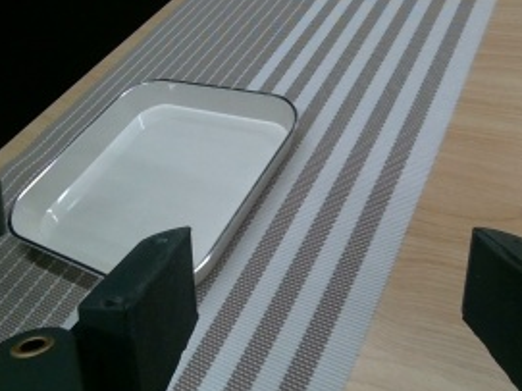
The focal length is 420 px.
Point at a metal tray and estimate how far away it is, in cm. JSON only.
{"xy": [168, 166], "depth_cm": 27.8}
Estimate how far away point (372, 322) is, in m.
0.187
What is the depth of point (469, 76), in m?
0.272
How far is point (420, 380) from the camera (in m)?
0.169
